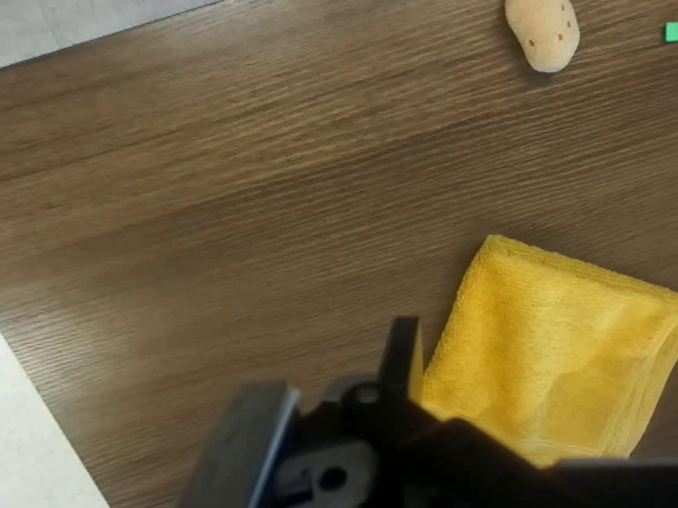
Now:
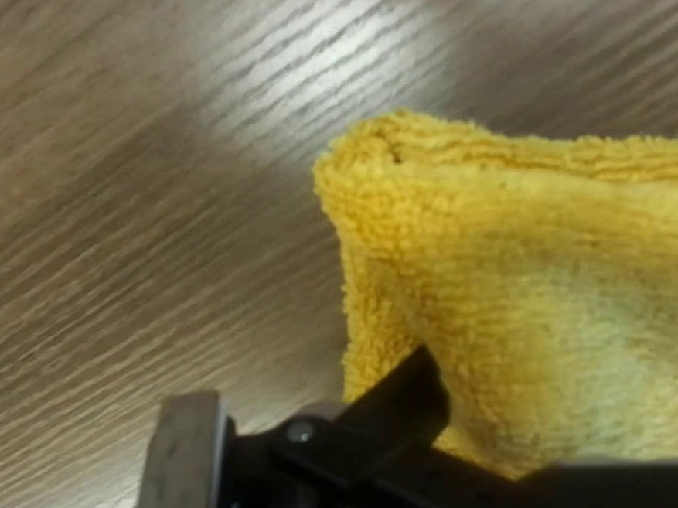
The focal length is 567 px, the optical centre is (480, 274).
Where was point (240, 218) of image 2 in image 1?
[245, 242]
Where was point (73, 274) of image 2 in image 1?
[157, 248]
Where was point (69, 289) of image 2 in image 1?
[153, 254]
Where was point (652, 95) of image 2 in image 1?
[415, 237]
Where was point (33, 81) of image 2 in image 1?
[161, 166]
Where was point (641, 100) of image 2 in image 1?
[411, 238]
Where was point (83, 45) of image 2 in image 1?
[191, 159]
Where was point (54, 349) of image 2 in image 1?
[137, 278]
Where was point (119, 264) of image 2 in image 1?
[182, 249]
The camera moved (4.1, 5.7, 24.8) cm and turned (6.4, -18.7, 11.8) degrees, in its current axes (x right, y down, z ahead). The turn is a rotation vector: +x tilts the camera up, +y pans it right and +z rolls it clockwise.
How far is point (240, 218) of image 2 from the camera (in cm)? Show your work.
Same point in image 1: (245, 242)
Lens distortion: small
Without the rotation = (245, 242) rotated by (-6.4, 18.7, -11.8) degrees = (446, 333)
Shift in x = 446 − 240 = 206 px
Pixels from centre = 446 − 480 = -34 px
Depth = (focal length × move right − pixels from centre × move ahead) / shift = (567 × 4.1 − (-34) × 24.8) / 206 = (2324.7 − (-843.2)) / 206 = 3167.9 / 206 = 15.4 cm
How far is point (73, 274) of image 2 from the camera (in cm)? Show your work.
Same point in image 1: (157, 248)
Lens distortion: small
Without the rotation = (157, 248) rotated by (-6.4, 18.7, -11.8) degrees = (375, 353)
Shift in x = 375 − 73 = 302 px
Pixels from centre = 375 − 480 = -105 px
Depth = (focal length × move right − pixels from centre × move ahead) / shift = (567 × 4.1 − (-105) × 24.8) / 302 = (2324.7 − (-2604)) / 302 = 4928.7 / 302 = 16.3 cm
